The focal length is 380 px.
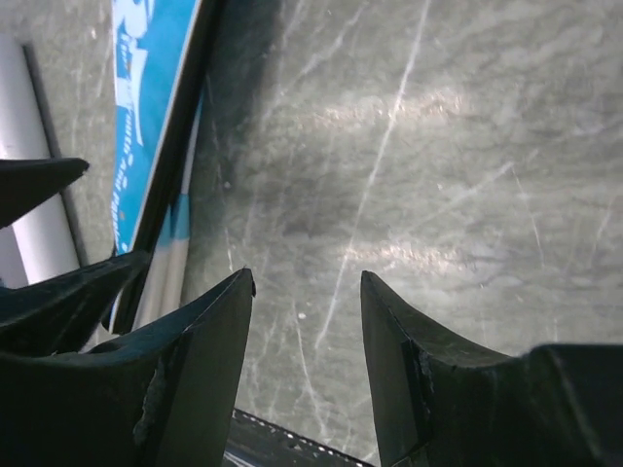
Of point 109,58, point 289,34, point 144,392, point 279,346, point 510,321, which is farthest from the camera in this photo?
point 109,58

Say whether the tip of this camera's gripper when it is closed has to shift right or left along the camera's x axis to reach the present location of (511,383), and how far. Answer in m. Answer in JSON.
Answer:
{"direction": "right", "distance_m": 0.025}

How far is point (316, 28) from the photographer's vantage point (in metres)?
0.284

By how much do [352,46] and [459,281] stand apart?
18.3 cm

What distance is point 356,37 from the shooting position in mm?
269

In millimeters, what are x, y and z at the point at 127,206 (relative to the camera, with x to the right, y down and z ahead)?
(-195, -25, 388)

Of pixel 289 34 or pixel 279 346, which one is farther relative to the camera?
pixel 279 346

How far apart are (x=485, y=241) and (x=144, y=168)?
290 mm

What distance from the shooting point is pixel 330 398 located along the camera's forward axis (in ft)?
1.160

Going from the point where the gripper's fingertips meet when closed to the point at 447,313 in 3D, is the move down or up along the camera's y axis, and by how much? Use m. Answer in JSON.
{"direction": "down", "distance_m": 0.041}

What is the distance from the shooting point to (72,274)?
0.219 metres

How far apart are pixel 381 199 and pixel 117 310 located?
289mm

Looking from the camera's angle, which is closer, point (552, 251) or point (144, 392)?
point (144, 392)

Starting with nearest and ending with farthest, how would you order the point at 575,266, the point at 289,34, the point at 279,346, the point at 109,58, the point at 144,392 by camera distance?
the point at 144,392
the point at 575,266
the point at 289,34
the point at 279,346
the point at 109,58

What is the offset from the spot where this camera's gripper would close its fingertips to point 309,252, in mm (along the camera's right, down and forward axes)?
(-3, 0, 182)

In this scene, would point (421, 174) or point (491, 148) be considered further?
point (421, 174)

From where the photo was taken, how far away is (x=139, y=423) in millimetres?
61

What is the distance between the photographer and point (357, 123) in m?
0.282

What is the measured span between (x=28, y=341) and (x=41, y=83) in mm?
473

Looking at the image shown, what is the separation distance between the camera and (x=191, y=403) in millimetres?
81

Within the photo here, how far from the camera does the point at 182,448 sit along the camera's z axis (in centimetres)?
7.8

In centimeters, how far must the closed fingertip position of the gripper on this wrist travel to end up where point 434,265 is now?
15.2

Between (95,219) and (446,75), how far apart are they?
1.579 ft

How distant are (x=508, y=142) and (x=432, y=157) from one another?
0.047 m

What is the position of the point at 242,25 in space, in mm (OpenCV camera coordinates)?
(-64, -173, 320)

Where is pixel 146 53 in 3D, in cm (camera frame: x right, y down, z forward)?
(-14.6, -15.1, 32.2)

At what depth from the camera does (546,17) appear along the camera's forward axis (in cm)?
20.8
